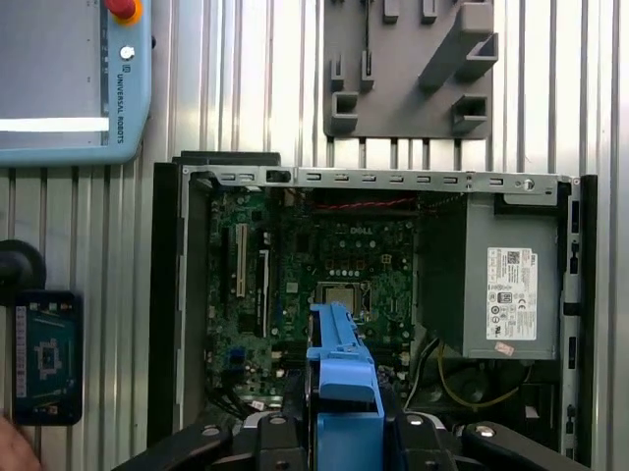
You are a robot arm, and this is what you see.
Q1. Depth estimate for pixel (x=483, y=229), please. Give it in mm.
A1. Around 326 millimeters

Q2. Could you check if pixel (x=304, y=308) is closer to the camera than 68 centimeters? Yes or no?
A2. Yes

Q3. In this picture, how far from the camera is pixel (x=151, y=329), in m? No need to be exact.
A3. Around 0.31 meters

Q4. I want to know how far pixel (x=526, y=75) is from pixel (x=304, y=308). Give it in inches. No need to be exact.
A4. Around 16 inches

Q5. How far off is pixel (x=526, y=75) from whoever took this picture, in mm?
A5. Around 485 millimeters

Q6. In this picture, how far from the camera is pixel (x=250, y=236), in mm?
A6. Around 461 millimeters

